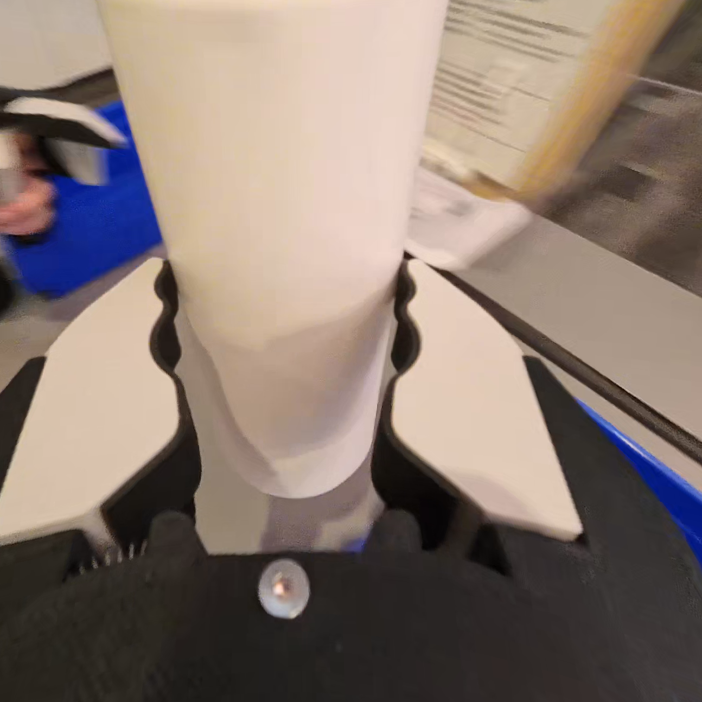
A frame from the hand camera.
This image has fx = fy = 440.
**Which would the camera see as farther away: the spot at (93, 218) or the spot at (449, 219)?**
The spot at (449, 219).

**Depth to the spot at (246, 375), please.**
Approx. 12.8 cm.

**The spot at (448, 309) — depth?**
Approx. 10.8 cm.

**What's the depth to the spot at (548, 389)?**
Approx. 9.0 cm.

